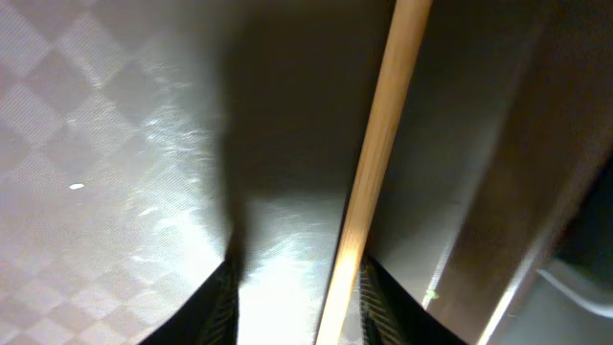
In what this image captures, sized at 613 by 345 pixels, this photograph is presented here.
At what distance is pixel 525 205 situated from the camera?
0.258ft

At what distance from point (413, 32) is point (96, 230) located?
0.329 ft

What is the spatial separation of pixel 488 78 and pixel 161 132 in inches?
3.19

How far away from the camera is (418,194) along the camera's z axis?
0.280ft

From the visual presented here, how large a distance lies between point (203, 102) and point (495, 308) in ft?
0.323

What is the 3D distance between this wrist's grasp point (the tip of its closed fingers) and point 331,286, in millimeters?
10

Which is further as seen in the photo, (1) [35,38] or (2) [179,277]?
(2) [179,277]

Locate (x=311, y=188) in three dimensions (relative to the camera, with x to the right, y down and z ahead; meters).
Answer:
(0.002, 0.005, 0.086)

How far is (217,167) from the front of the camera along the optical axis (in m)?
0.083

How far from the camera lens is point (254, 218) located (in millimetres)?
89

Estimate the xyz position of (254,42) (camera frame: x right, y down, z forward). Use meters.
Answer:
(-0.011, -0.029, 0.071)

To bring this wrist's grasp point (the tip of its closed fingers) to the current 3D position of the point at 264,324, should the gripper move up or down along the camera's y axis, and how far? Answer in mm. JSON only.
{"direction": "down", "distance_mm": 18}

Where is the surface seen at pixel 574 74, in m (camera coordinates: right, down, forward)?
(0.060, -0.021, 0.068)

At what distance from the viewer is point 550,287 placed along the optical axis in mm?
77

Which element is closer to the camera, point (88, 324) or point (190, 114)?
point (190, 114)

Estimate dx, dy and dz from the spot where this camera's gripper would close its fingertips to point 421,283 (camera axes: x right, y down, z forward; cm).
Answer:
(3.8, 0.1, 0.4)

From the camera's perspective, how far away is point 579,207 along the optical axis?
73mm

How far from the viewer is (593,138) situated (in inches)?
2.73

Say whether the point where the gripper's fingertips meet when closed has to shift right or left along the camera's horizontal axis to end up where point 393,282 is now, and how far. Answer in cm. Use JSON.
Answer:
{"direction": "right", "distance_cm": 2.3}

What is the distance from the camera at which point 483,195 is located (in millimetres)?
83

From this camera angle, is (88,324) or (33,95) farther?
(88,324)

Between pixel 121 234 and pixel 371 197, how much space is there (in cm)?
7.3

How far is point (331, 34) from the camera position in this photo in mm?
70

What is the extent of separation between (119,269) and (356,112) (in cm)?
8.6
